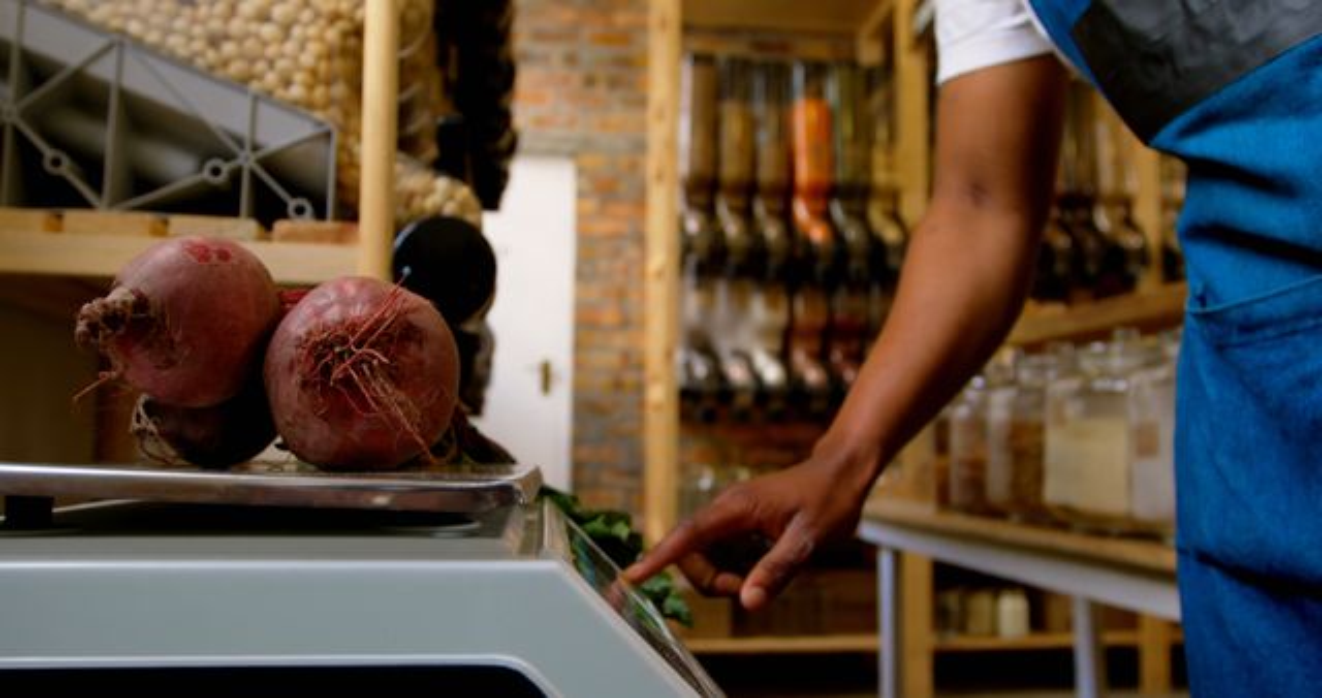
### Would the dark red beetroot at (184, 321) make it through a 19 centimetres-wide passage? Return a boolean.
True

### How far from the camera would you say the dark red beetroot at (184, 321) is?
About 0.958 metres.

